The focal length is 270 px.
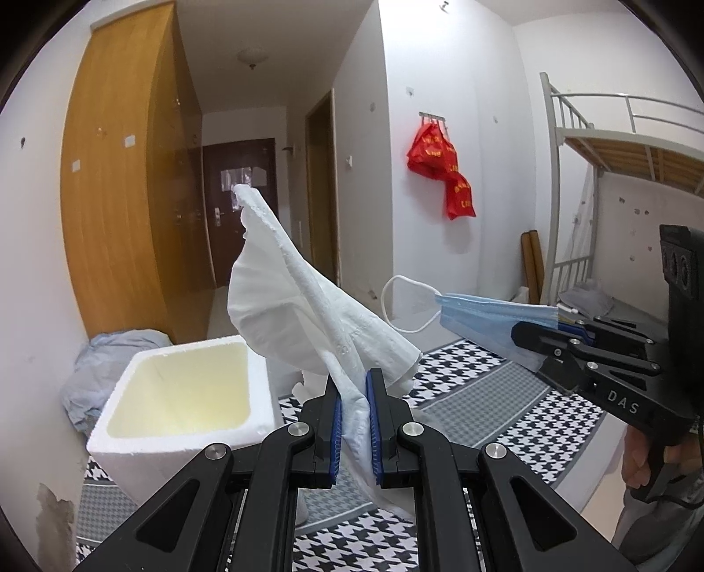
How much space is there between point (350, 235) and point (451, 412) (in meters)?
1.750

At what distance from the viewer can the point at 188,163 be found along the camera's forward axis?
6.415ft

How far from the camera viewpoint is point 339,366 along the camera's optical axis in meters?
0.107

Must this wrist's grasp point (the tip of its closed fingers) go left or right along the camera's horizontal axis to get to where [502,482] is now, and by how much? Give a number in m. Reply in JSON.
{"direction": "right", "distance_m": 0.037}

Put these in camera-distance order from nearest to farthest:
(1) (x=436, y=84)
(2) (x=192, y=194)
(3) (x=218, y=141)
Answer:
(1) (x=436, y=84) < (2) (x=192, y=194) < (3) (x=218, y=141)

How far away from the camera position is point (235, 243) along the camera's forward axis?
348.3 centimetres

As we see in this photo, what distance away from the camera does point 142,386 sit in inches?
9.09

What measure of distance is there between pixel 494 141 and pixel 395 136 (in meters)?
0.909

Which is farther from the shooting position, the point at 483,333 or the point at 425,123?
the point at 425,123

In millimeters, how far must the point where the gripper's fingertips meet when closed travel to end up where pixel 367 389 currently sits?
23

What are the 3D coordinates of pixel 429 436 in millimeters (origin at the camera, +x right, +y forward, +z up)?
(23, 73, -40)

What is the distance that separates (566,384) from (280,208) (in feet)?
12.616

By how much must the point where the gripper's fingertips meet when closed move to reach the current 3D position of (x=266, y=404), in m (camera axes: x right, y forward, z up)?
(-0.068, 0.065, -0.043)

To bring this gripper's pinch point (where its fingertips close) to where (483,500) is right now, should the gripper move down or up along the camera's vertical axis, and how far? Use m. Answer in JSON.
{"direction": "down", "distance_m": 0.018}

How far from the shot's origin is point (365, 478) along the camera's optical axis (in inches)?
3.60

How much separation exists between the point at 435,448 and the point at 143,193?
146.2cm

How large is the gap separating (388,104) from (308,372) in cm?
155.7

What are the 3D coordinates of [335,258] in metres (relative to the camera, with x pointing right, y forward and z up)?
(-0.178, 2.590, 0.451)

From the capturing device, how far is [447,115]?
4.333 feet

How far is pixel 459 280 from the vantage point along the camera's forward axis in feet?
5.848

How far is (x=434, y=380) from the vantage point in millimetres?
459

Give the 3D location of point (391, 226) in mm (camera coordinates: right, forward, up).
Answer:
(209, 1457, 442)

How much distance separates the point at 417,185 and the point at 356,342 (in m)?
1.509

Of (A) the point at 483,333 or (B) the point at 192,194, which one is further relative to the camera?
(B) the point at 192,194

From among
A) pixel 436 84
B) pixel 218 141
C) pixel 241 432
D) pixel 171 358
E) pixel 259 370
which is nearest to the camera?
pixel 241 432

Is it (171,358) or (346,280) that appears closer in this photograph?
(171,358)

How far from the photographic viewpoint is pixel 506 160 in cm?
163.8
